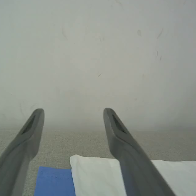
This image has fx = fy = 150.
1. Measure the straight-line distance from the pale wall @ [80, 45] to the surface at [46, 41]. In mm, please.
It's about 85 mm.
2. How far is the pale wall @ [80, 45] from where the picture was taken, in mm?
Estimated at 381 mm.
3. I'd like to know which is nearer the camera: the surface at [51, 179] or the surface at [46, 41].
The surface at [51, 179] is the nearer one.
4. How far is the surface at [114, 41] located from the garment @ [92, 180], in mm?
Somewhere around 327 mm.
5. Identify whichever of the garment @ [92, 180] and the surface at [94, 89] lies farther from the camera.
The surface at [94, 89], it's more distant.
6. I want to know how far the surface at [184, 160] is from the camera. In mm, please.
405 mm, roughly.
